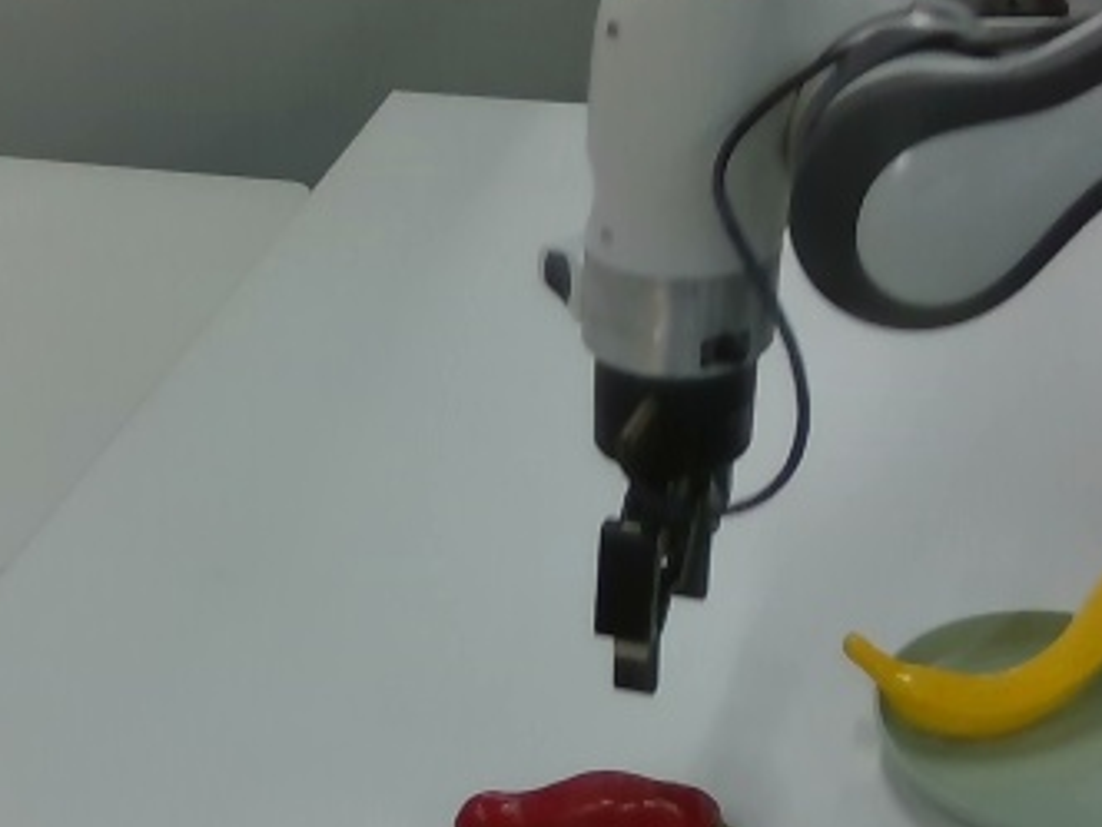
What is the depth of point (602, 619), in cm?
94.9
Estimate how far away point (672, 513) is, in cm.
94.8
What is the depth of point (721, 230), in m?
0.866
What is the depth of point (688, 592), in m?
1.061
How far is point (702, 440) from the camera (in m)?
0.925
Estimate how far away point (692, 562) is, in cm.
105.0
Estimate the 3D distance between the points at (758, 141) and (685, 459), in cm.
15.2
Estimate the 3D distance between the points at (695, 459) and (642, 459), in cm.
2.4
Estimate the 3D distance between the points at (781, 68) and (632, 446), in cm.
18.3
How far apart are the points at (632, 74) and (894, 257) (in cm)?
14.2
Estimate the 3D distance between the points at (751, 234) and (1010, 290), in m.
0.125
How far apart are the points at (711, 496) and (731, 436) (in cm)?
5.8
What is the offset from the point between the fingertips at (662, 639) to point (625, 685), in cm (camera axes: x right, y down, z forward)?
-2.6, 2.3, -4.4
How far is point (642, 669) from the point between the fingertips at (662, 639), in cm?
6.0
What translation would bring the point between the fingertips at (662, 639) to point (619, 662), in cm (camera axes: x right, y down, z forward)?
-3.1, 1.1, -5.1
